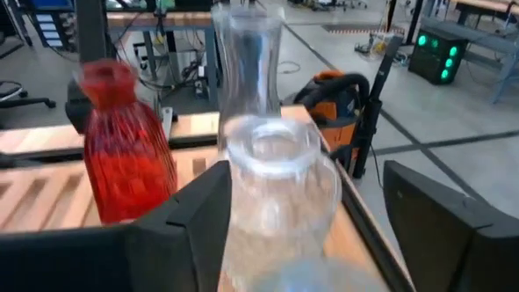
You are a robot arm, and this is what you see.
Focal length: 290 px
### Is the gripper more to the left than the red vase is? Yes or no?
no

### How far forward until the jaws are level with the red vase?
78 mm

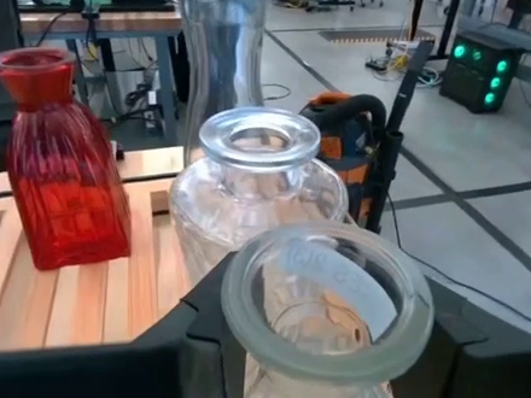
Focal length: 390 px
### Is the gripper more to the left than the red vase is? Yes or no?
no

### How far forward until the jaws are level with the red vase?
96 mm

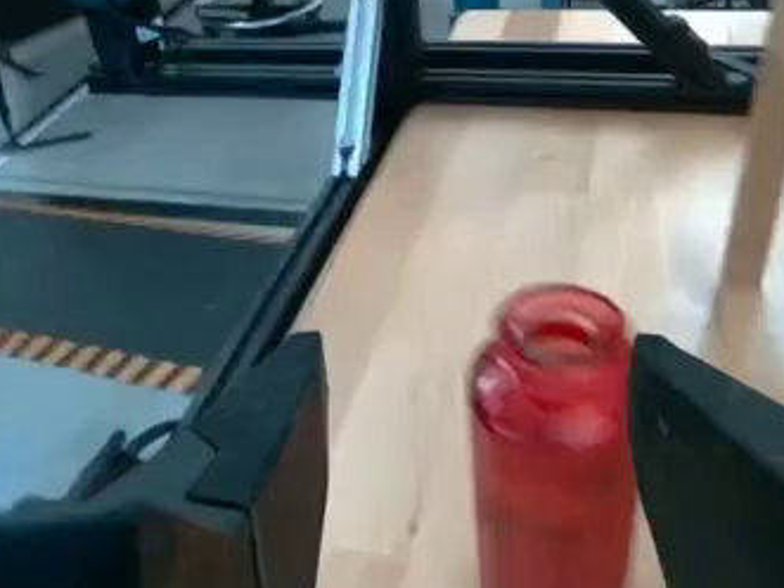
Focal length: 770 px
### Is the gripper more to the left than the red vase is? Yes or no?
yes

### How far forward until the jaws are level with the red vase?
77 mm

